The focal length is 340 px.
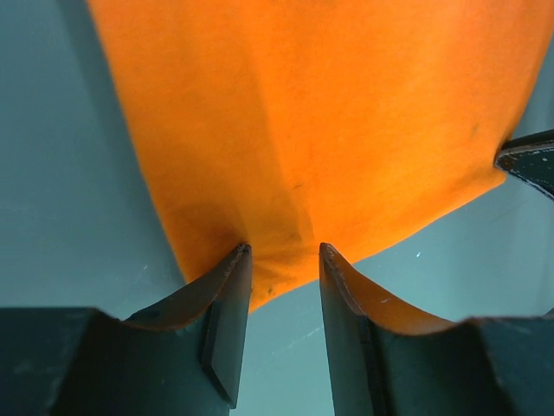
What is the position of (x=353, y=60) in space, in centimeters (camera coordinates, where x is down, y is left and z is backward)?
(-6.0, -2.9, -13.6)

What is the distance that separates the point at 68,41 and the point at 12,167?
42 millimetres

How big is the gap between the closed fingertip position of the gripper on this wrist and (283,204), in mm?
21

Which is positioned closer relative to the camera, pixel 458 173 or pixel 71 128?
pixel 71 128

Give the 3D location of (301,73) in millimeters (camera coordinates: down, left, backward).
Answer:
(-52, -8, -129)

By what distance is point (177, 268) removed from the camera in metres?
0.14

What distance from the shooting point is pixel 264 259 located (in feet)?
0.50

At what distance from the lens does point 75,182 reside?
0.11m

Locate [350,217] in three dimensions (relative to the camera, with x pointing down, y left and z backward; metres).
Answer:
(0.004, -0.034, -0.166)

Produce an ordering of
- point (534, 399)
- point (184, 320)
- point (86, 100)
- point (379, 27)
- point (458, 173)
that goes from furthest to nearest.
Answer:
point (458, 173)
point (379, 27)
point (86, 100)
point (184, 320)
point (534, 399)

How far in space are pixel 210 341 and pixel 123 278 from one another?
0.242 feet

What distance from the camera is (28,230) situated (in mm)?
110

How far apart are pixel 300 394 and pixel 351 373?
16.0 centimetres

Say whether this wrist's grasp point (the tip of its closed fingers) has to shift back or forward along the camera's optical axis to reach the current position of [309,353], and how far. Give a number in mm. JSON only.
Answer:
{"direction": "forward", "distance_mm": 53}

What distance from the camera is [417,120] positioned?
16.4 cm

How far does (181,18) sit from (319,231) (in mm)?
103

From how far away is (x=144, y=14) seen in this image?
9.9 centimetres

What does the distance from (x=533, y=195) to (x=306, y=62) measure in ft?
0.79

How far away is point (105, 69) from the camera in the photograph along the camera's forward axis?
4.14 inches

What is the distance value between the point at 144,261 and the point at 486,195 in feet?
0.73

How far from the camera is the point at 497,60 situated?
0.18 metres

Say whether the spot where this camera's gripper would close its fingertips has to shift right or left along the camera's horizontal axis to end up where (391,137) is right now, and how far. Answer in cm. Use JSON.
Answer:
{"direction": "right", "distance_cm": 5.1}

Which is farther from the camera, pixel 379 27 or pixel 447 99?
pixel 447 99

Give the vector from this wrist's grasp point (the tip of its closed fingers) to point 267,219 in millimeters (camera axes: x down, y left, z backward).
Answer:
(-14, 7, 3)

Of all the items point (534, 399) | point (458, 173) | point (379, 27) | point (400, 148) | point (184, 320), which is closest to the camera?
point (534, 399)

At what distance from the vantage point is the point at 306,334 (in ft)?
0.64
